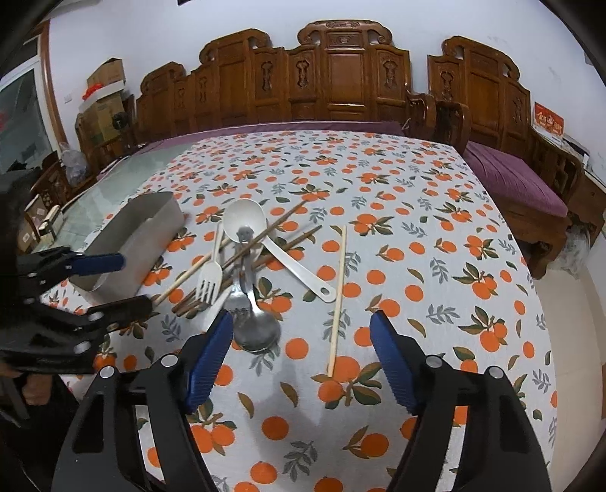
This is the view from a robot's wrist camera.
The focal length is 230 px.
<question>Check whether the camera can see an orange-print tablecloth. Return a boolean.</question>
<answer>True</answer>
